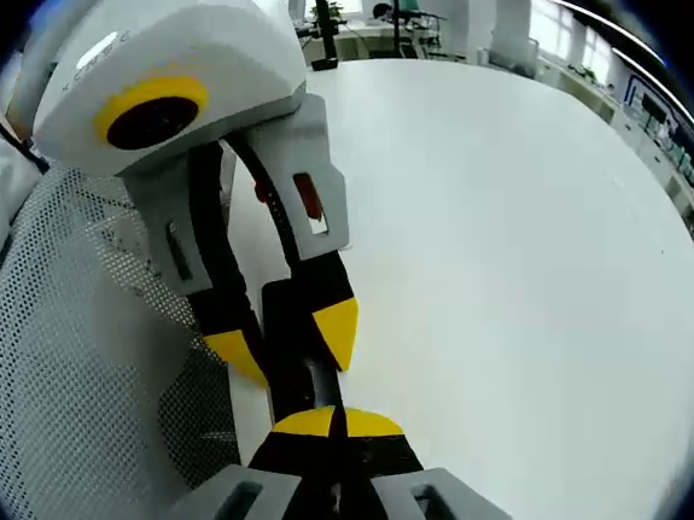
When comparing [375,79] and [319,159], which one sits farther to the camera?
[375,79]

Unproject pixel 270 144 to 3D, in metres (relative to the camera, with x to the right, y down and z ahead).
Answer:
(-0.026, -0.041, 0.080)

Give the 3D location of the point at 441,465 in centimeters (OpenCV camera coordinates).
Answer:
(5.6, 11.5, 10.3)

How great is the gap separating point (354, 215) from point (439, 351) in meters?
0.122

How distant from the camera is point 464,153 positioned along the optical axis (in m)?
0.246

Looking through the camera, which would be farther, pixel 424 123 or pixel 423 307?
pixel 424 123

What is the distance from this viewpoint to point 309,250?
100 millimetres

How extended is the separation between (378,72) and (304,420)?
1.896ft

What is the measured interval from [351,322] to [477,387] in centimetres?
9.1

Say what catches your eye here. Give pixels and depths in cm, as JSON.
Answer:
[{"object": "table", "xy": [515, 278], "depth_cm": 16.3}, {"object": "remote control", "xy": [291, 348], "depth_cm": 13.9}]

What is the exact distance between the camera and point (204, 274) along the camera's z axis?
0.094m

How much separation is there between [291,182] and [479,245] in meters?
0.155

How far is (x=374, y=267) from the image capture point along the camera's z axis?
17.6cm

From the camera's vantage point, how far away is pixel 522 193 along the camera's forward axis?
0.691 feet

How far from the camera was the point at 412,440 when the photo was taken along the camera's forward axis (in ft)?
0.374

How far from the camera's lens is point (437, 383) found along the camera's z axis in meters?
0.131

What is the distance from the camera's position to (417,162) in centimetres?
23.8
